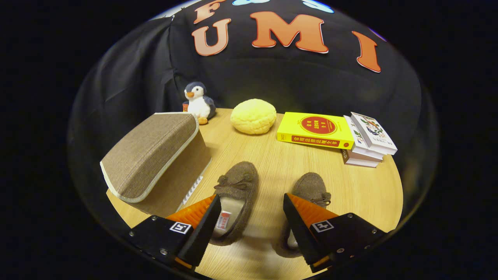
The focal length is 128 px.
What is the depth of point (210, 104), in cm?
53.8
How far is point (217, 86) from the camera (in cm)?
74.7
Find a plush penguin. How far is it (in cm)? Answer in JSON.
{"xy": [198, 102], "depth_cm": 52.0}
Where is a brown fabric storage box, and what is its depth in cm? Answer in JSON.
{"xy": [155, 159], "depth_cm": 17.9}
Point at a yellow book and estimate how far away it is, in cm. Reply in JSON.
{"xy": [315, 130], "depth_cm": 39.3}
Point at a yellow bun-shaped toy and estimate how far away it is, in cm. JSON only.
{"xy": [253, 116], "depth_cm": 42.6}
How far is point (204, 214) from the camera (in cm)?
9.5
